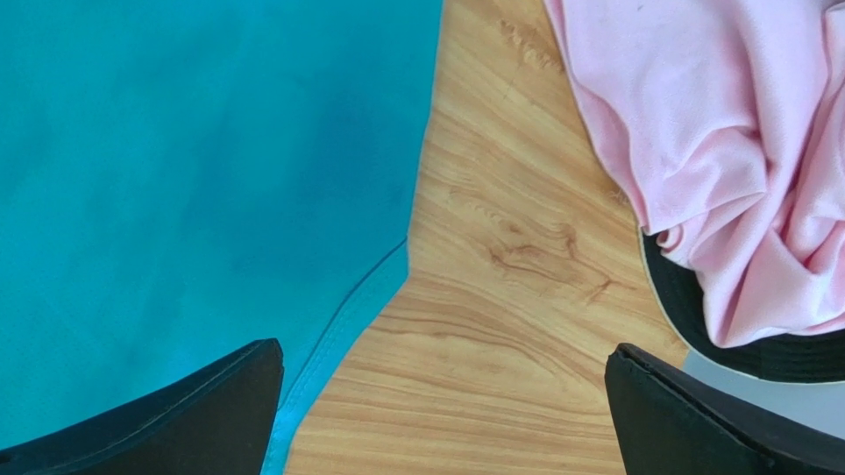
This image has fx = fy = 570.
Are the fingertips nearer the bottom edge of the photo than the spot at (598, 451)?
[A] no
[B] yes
A
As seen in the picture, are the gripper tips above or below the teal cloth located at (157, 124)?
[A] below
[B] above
A
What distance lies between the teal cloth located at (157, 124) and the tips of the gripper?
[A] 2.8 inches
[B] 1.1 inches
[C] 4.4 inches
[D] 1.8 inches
C
